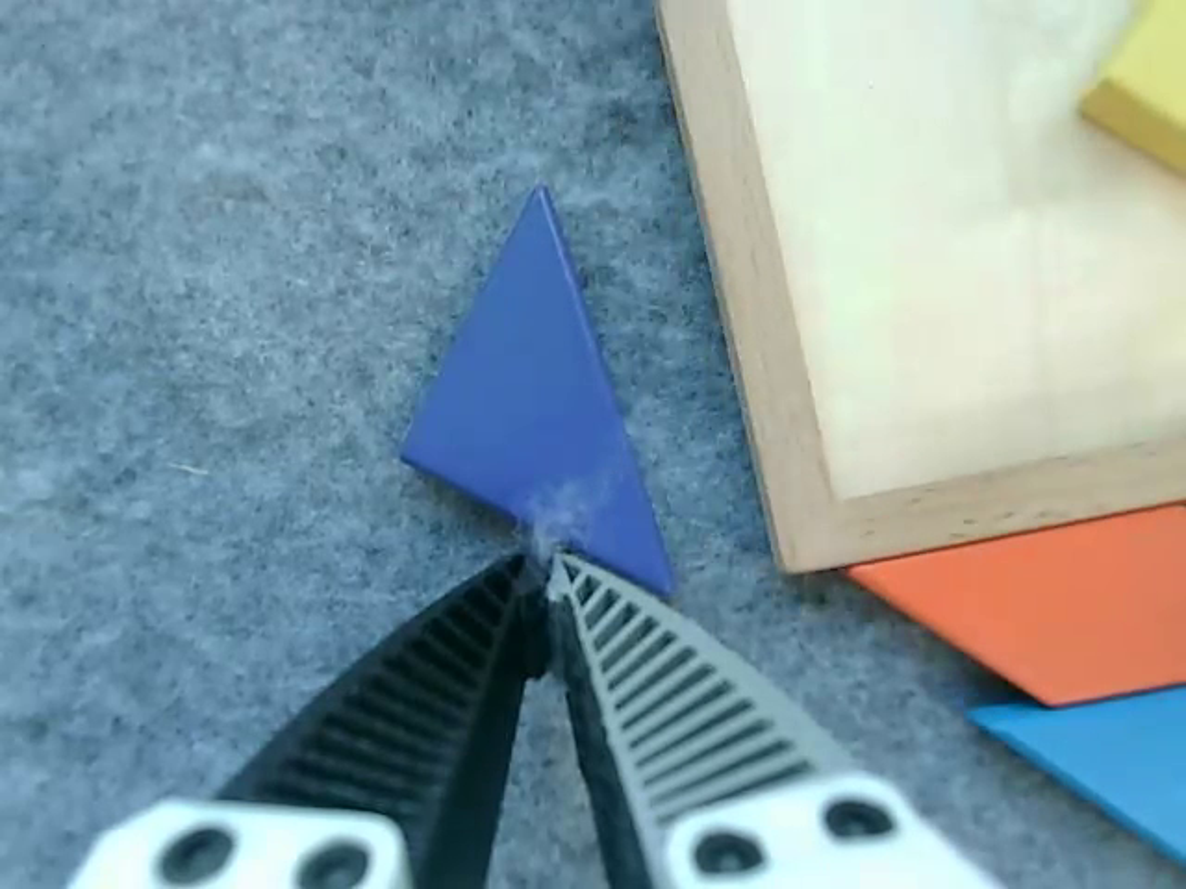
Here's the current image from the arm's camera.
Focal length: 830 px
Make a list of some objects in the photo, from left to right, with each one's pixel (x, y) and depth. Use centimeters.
blue triangle block: [521, 415]; 12.2 cm
wooden tray: [953, 304]; 12.5 cm
orange block: [1090, 610]; 11.2 cm
blue triangle block: [1125, 756]; 11.1 cm
yellow block: [1138, 95]; 11.7 cm

